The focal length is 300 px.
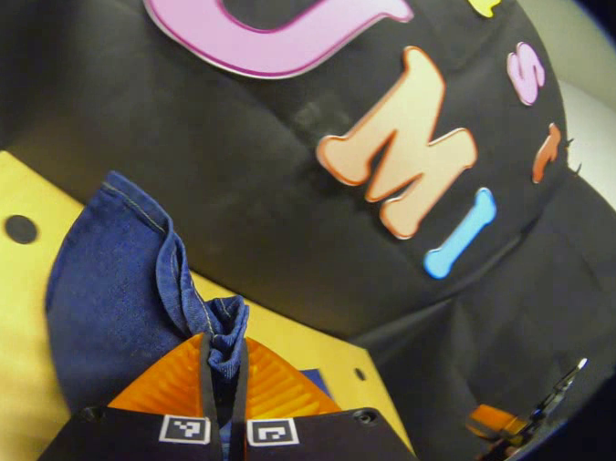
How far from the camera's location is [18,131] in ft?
0.818

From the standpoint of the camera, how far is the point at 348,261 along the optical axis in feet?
1.881

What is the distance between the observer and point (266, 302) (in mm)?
601

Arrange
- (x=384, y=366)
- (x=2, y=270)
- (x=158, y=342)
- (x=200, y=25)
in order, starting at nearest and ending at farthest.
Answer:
(x=158, y=342) < (x=2, y=270) < (x=200, y=25) < (x=384, y=366)

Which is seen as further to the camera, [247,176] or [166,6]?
[247,176]

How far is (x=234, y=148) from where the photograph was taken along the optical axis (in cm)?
38.1

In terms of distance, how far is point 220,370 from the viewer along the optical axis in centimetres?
10.2

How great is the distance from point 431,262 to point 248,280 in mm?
416

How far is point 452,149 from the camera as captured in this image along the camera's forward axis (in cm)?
46.4

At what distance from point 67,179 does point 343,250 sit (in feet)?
1.645

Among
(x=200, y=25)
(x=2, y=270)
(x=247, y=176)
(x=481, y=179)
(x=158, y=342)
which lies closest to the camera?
(x=158, y=342)

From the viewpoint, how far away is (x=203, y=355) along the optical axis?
0.107m

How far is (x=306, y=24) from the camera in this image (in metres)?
0.291

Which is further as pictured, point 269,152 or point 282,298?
point 282,298

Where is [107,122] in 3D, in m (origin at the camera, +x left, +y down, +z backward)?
(0.264, -0.170, -0.302)

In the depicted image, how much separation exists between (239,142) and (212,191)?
0.096 meters

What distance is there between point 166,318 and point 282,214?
13.44 inches

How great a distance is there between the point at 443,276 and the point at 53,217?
83.0 centimetres

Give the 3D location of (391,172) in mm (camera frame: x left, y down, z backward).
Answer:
(-141, -104, -463)

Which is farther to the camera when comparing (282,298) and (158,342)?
(282,298)

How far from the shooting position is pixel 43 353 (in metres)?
0.175

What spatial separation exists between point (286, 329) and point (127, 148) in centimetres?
50.8

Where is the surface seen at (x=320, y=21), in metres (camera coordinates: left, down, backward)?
(-0.040, -0.306, -0.292)
